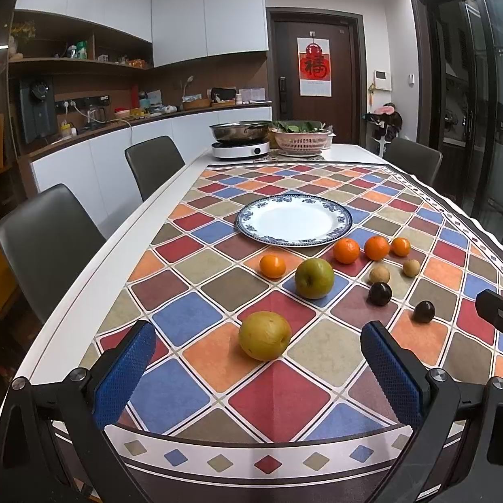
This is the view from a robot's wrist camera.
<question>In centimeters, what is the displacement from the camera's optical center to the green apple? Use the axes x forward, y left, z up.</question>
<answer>(27.3, -6.3, -3.0)</answer>
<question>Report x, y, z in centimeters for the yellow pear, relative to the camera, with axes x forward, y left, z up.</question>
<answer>(20.8, -0.6, -7.3)</answer>
